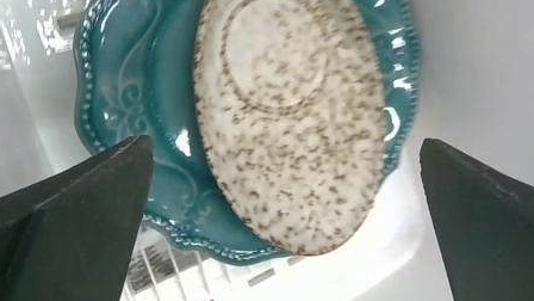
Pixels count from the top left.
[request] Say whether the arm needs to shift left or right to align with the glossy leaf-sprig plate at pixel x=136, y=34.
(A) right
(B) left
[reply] (B) left
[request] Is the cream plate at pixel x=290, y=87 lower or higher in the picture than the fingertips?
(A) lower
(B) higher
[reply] (B) higher
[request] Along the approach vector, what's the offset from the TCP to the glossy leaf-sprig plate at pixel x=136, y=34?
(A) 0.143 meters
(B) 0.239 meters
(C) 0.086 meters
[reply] (C) 0.086 meters
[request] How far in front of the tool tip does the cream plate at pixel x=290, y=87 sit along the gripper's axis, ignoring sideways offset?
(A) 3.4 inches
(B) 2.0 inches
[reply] (A) 3.4 inches
